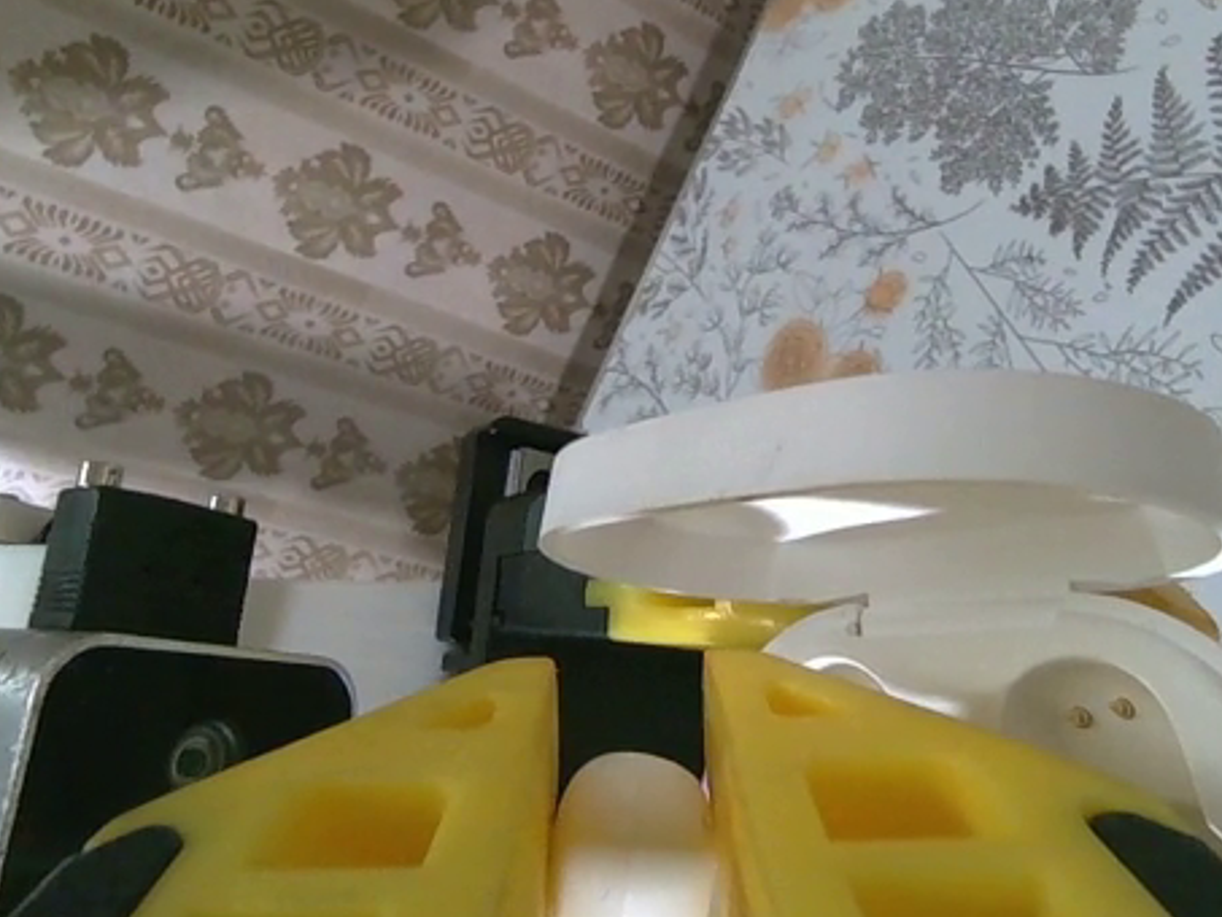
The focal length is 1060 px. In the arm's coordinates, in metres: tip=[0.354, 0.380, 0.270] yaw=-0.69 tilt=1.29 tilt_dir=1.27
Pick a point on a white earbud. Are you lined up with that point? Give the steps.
White earbud: pixel (632, 859)
Where the gripper would land if it went straight down: right of the image
Offset right in the image ≈ 0.001 m
Offset up in the image ≈ -0.012 m
Image right, in the arm's axes = (cos(yaw), sin(yaw)) = (cos(-0.69), sin(-0.69)) = (0.771, -0.637)
Image up, in the arm's axes = (-sin(yaw), cos(yaw)) = (0.637, 0.771)
Move = offset right * image right + offset up * image up = 0.001 * (0.771, -0.637) + (-0.012) * (0.637, 0.771) = (-0.007, -0.010) m
Goal = tip + move = (0.354, 0.380) + (-0.007, -0.010) = (0.347, 0.370) m
Distance to move = sqrt((-0.007)^2 + (-0.010)^2) = 0.012 m
Lined up (within 0.02 m)? 0.012 < 0.02, so yes
